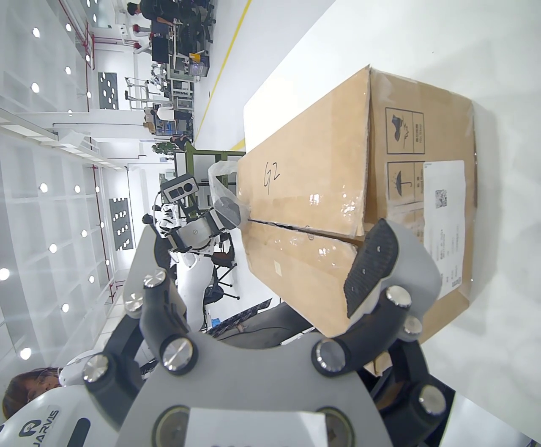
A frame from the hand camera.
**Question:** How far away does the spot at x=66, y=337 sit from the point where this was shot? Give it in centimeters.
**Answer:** 410.7 cm

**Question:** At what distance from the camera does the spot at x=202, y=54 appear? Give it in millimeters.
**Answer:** 3602 mm

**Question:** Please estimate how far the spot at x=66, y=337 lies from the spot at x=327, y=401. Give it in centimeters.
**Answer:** 646.8 cm

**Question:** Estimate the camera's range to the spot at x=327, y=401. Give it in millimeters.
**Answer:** 47 mm

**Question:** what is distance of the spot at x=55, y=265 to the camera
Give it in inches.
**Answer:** 167.3 in

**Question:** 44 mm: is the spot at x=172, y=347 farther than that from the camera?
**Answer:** Yes

